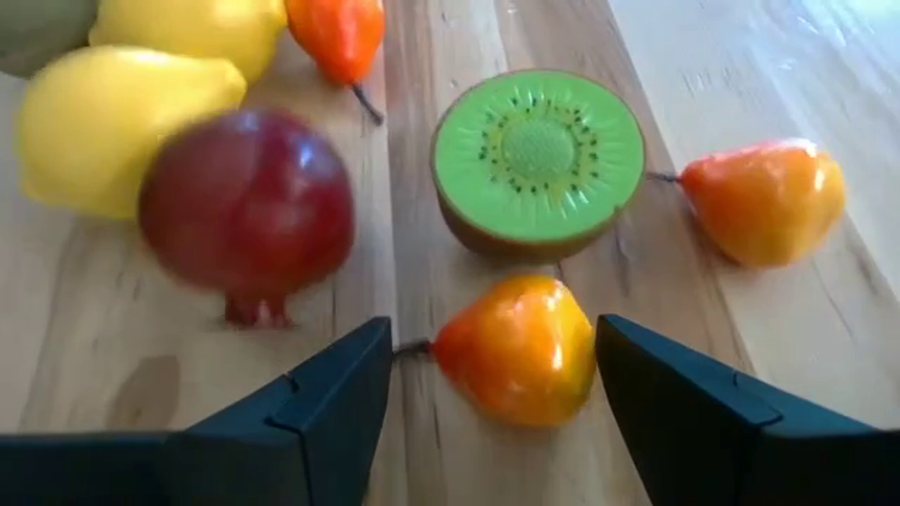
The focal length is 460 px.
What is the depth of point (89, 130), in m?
0.102
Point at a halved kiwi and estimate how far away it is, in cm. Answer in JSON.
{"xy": [537, 152], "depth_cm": 10.5}
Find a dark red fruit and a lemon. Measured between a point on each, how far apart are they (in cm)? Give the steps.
Dark red fruit: at (246, 204), depth ≈ 9.0 cm
Lemon: at (99, 130), depth ≈ 10.3 cm
Difference across the image ≈ 4.4 cm
Depth difference = 10.3 − 9.0 = 1.3 cm
Total distance = √(difference across the image² + depth difference²) = √(4.4² + 1.3²) = 4.6 cm
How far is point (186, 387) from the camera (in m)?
0.115
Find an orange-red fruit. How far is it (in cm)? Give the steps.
Pixel: (521, 349)
Edges: (470, 305), (549, 426)
Span in the image = √((549 − 470)² + (426 − 305)²) = 145 px
Physical span ≈ 2.9 cm
Distance from the camera = focal length × physical span / span in the image = 460 × 2.9 / 145 = 9.2 cm
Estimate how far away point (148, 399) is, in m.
0.114
